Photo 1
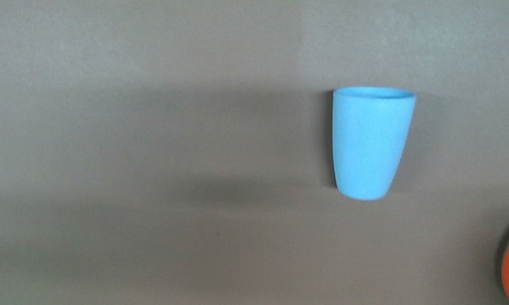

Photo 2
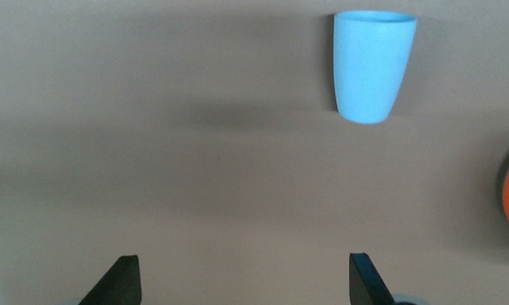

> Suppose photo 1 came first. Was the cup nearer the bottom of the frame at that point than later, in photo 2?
Yes
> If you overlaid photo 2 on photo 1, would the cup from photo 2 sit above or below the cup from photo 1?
Above
